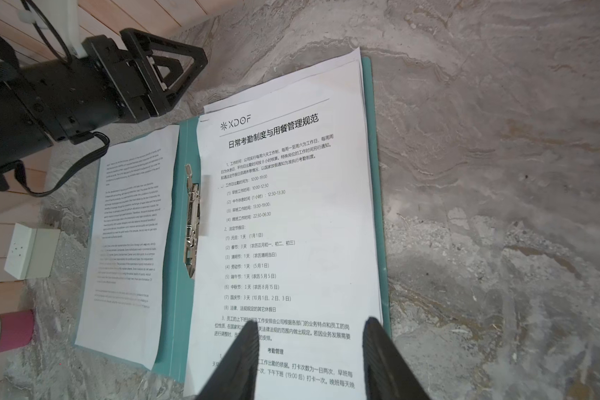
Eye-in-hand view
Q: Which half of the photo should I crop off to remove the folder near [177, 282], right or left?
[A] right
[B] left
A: B
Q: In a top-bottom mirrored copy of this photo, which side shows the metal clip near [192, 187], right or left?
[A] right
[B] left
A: B
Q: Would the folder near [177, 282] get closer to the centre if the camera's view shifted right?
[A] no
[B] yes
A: A
